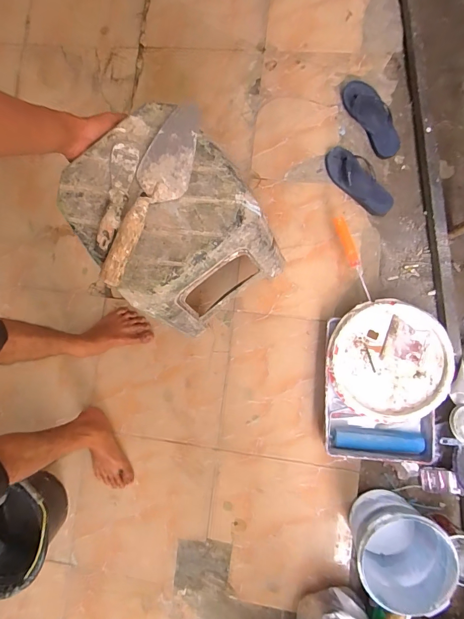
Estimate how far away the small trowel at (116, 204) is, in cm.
57.4
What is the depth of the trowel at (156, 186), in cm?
56.1
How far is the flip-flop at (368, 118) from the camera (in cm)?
102.0
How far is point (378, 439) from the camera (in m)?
0.939
